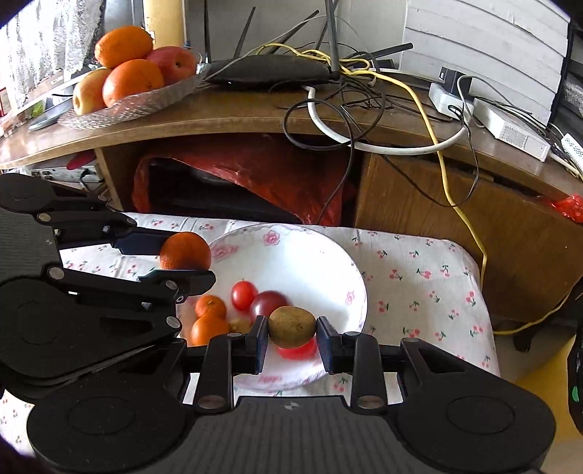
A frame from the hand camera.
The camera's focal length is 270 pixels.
Locate a wooden desk and estimate the distance from the camera (mm).
255,113, 258 mm
distance the cherry-print tablecloth at 419,277 and point 328,224
Tell me briefly.
~175 mm
Locate a red bag and estimate the distance from the camera (mm).
255,175, 355 mm
Locate the brown kiwi with one point.
292,326
